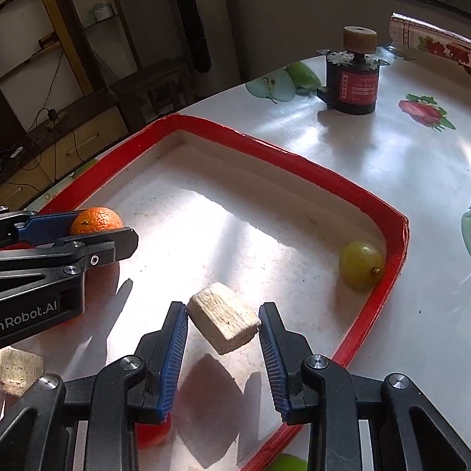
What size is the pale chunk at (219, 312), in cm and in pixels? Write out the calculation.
Actual size: about 2.9 cm
Edges: (200, 290), (246, 343)
Size in pixels = sqrt((246 - 200)^2 + (343 - 290)^2) = 70 px
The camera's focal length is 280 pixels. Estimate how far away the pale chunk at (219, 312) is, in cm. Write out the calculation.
Distance = focal length * actual size / size in pixels = 280 * 2.9 / 70 = 11.6 cm
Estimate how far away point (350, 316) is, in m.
0.134
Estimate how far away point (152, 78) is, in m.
1.198
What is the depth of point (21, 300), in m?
0.070
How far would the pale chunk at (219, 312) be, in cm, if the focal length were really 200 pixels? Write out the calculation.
Distance = focal length * actual size / size in pixels = 200 * 2.9 / 70 = 8.3 cm
